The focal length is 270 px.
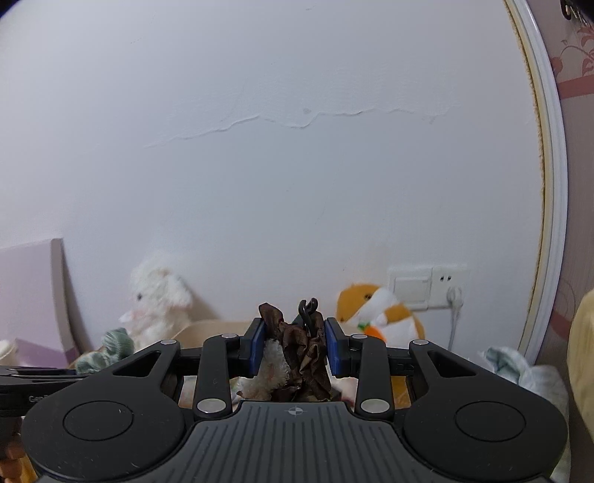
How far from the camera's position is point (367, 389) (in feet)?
0.21

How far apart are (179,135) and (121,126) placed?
15.6 centimetres

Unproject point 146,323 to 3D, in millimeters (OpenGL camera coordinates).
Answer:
(-260, -109, -431)

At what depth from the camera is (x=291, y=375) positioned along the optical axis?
123 mm

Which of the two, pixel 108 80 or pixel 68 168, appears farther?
pixel 68 168

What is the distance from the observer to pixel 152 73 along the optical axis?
423mm

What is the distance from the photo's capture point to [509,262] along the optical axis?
0.48 m

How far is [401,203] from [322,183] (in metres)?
0.15

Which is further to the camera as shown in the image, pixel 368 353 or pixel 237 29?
pixel 237 29

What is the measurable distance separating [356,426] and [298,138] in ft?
1.54

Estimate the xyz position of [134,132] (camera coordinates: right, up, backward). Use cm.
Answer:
(-33.0, 26.6, -46.1)

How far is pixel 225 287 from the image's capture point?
53.7cm

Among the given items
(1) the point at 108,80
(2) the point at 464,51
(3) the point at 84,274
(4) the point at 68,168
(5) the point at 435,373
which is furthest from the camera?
(3) the point at 84,274

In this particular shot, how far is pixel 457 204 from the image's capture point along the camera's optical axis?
45.8 cm

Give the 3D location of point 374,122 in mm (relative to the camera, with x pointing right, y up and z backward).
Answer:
(142, 244, -432)

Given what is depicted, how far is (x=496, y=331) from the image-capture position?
52.4 cm

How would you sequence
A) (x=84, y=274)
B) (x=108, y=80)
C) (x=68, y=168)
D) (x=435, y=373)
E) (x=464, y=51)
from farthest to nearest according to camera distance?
(x=84, y=274), (x=68, y=168), (x=108, y=80), (x=464, y=51), (x=435, y=373)

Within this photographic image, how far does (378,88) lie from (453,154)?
0.611ft

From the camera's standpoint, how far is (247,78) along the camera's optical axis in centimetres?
42.3

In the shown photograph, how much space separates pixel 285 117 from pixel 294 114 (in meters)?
0.02

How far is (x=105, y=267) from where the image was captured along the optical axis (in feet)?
1.80

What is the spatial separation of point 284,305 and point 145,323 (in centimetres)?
26.6
